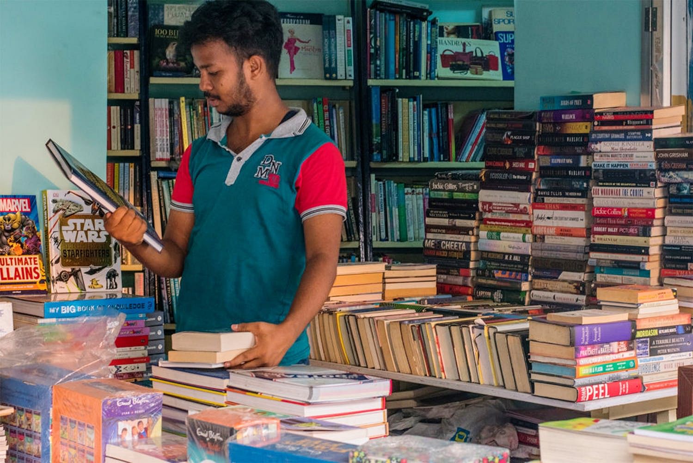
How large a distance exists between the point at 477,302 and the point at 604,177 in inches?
28.6

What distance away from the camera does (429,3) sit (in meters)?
9.31

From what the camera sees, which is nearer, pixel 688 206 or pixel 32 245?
pixel 32 245

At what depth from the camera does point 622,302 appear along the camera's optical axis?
4.85 meters

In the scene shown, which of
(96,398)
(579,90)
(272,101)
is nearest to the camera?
(96,398)

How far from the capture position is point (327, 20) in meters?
8.54

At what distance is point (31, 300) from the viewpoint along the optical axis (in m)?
4.04

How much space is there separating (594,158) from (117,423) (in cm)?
373

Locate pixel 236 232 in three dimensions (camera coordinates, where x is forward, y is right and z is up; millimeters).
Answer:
(3573, -252, -3)

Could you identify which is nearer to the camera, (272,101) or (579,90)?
(272,101)

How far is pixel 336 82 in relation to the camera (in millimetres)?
8573

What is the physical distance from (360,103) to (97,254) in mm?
4314

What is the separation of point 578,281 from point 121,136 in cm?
325

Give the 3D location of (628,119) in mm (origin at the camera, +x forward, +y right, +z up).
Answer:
(5624, 1013, 403)

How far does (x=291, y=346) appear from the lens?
3.49 meters

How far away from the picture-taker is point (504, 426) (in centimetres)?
542

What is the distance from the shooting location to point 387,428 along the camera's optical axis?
8.91 ft

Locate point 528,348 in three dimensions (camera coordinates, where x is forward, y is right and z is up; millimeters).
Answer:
(4699, 545, -352)

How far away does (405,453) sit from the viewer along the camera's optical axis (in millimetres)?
1825

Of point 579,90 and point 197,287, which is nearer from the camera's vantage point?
point 197,287

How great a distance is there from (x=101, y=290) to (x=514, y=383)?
50.7 inches

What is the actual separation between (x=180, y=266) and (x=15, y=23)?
105 centimetres

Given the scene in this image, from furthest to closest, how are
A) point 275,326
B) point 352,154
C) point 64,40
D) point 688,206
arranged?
point 352,154, point 688,206, point 64,40, point 275,326
